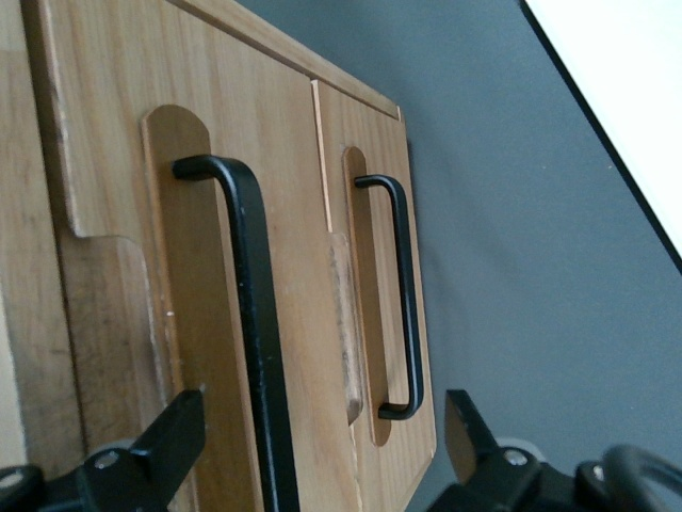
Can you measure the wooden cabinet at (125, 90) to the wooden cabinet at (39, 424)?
109 millimeters.
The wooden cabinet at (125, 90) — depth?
142 millimeters.
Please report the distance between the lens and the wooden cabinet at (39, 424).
112 millimeters.
